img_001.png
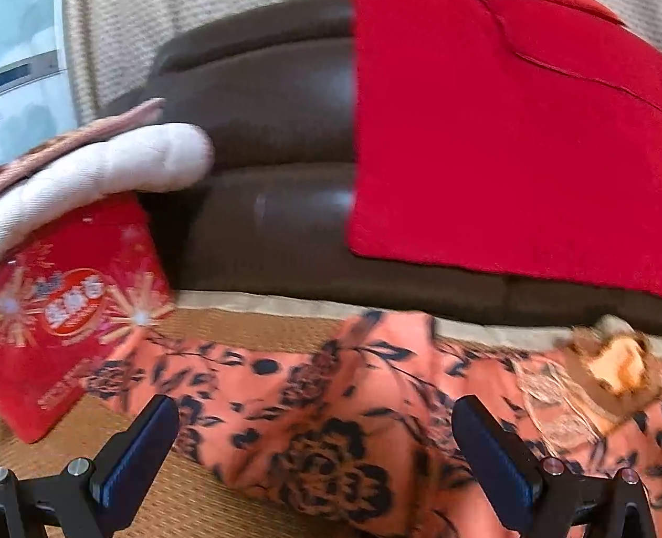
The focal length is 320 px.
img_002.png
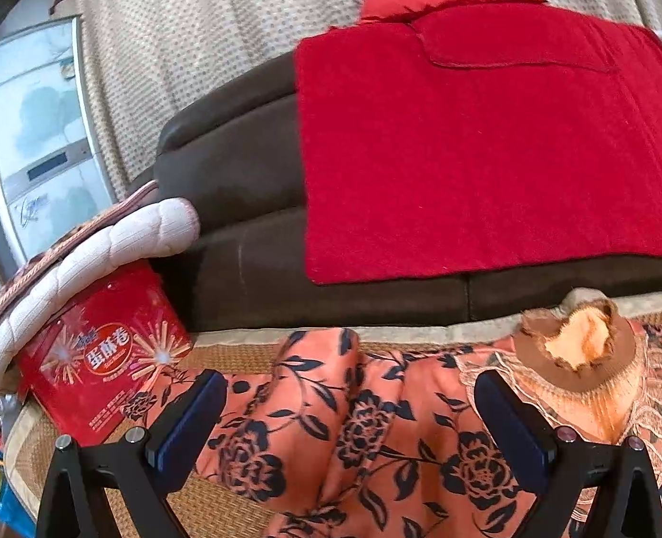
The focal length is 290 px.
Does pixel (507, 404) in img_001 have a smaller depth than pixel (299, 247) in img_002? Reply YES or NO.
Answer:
YES
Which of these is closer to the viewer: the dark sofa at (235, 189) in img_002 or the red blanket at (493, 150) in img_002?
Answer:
The red blanket
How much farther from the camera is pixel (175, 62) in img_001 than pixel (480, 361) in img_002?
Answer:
26.8 cm
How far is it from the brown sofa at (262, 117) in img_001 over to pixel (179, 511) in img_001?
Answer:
~51.4 cm
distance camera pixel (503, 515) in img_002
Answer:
~11.4 cm
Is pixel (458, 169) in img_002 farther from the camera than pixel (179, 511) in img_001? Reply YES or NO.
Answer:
YES
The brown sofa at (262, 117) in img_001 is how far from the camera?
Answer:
~46.5 cm
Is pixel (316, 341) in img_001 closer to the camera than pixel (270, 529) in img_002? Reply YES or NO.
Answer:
NO
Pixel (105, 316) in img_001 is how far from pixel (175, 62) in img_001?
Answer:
~54.9 cm
